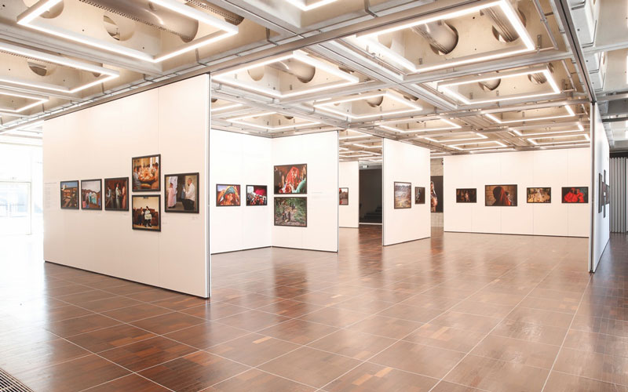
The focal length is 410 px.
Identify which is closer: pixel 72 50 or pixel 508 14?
pixel 508 14

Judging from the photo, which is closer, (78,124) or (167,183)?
(167,183)

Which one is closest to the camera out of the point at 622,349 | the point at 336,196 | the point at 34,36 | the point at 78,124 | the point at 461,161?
the point at 622,349

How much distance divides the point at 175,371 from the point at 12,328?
3851mm

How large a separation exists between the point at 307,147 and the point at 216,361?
13024 millimetres

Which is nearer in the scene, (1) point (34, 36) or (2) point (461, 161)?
(1) point (34, 36)

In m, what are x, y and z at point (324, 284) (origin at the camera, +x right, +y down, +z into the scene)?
(0.27, 2.30, 10.69)

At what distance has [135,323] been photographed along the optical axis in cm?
741

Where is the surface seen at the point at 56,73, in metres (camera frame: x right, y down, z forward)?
(-7.09, -3.39, 11.41)

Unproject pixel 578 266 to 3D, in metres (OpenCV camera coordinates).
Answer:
(8.57, 2.31, 13.44)

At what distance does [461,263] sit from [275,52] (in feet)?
32.6

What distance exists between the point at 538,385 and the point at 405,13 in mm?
5517

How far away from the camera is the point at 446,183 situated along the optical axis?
2800 centimetres

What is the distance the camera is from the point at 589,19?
7.11 meters

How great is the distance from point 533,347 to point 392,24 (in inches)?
217

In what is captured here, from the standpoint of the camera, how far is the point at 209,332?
6.87 meters

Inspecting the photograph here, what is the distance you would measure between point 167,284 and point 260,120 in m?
8.97

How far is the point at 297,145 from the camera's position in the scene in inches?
715

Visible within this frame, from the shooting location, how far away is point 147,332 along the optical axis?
6871 millimetres

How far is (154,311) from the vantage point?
26.9 feet

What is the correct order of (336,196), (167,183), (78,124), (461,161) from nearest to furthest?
(167,183) → (78,124) → (336,196) → (461,161)

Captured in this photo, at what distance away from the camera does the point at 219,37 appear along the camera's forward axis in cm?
738

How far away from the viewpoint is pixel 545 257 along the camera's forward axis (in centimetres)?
1559
